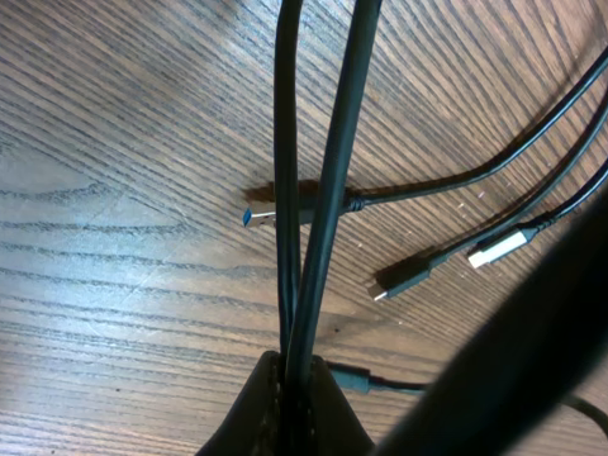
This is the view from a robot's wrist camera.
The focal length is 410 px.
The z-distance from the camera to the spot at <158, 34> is 12.3 cm.
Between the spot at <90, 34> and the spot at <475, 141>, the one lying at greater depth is the spot at <475, 141>.
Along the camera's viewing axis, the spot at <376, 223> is 18.4 cm out.
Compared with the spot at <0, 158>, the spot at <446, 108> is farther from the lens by 3.5 cm.
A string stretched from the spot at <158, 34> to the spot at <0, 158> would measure 6.4 cm.
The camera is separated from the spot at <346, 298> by 20.3 cm.
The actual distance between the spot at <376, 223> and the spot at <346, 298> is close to 4.3 cm.
